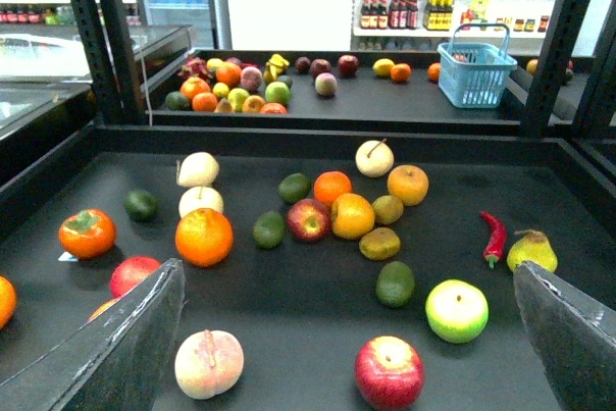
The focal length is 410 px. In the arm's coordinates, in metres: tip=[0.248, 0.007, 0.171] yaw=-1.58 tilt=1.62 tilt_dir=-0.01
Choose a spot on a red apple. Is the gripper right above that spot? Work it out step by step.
Red apple: at (390, 372)
Spot straight below the gripper: below the image
Gap right in the image ≈ 0.076 m
Gap up in the image ≈ 0.240 m
Image right, in the arm's axes = (cos(yaw), sin(yaw)) = (cos(-1.58), sin(-1.58)) = (-0.009, -1.000)
Image up, in the arm's axes = (-sin(yaw), cos(yaw)) = (1.000, -0.009)
Move = gap right × image right + gap up × image up = 0.076 × (-0.009, -1.000) + 0.240 × (1.000, -0.009) = (0.239, -0.078) m
Target = tip + move = (0.248, 0.007) + (0.239, -0.078) = (0.487, -0.071) m
Length of the move = √(0.239² + (-0.078)²) = 0.251 m
Lined up (within 0.02 m)? 0.251 ≥ 0.02, so no
